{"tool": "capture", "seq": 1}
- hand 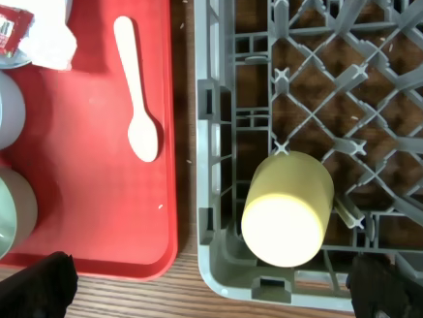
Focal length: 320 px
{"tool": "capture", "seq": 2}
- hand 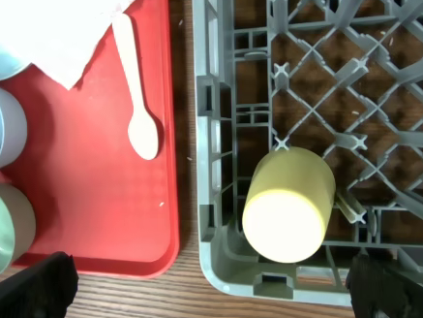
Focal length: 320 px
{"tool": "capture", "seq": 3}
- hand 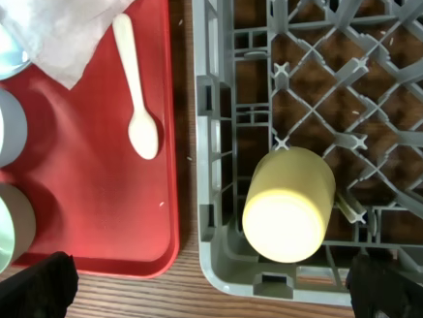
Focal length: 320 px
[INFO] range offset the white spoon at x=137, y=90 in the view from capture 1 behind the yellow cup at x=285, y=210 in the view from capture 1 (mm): 138
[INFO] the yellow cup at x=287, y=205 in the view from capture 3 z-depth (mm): 212
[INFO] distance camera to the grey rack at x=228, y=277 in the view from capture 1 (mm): 252
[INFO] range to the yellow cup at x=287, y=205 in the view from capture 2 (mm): 213
